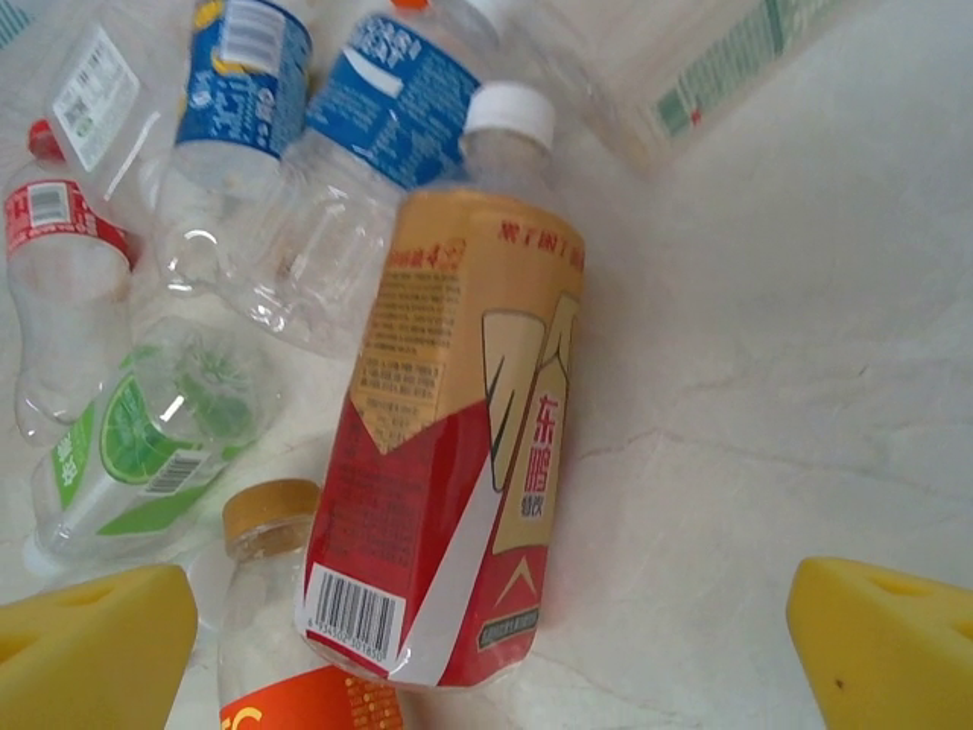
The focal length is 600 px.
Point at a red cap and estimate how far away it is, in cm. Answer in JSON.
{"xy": [41, 143], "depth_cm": 40.2}
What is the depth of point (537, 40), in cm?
18.2
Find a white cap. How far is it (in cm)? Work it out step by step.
Position in the image: (505, 105)
Edge pixels: (470, 103), (553, 120)
Size in the image = √((553 − 470)² + (120 − 103)²) = 85 px
True size ≈ 2.8 cm
Distance from the camera = focal length × true size ÷ size in the image = 600 × 2.8 ÷ 85 = 19.8 cm
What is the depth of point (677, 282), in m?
0.198
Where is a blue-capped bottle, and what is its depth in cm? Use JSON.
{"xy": [245, 102], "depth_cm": 26.8}
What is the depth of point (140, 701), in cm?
8.0
